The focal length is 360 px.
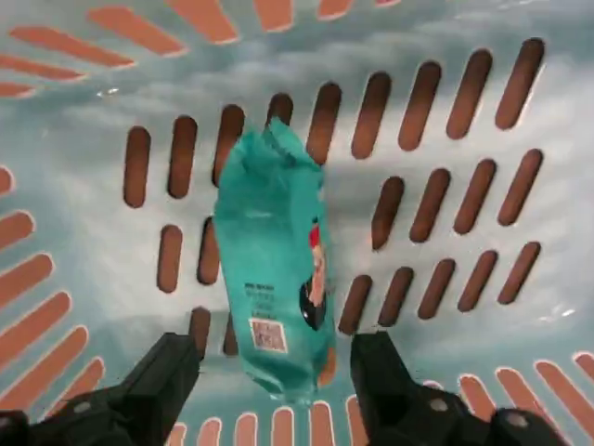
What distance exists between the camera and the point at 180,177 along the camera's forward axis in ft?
0.540

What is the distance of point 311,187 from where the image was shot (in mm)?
137

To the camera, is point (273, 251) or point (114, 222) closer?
point (273, 251)

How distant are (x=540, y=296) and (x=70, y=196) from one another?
241 mm

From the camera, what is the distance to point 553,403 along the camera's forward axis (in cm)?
16.8

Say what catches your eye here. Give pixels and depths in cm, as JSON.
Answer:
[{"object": "potato chips", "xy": [275, 269], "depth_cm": 13.4}]

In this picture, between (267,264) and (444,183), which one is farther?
(444,183)

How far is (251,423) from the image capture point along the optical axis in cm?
18.5

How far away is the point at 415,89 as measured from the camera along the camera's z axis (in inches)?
6.01

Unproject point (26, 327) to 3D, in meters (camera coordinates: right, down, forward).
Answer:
(-0.112, 0.041, 0.146)

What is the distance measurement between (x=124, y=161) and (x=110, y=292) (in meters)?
0.069

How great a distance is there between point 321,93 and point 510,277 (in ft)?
0.438

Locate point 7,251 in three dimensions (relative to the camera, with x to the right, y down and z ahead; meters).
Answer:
(-0.116, 0.010, 0.141)

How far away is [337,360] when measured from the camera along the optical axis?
199mm

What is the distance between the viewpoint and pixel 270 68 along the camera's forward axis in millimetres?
149

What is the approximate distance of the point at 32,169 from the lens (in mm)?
153

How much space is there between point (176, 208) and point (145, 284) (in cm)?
4.5
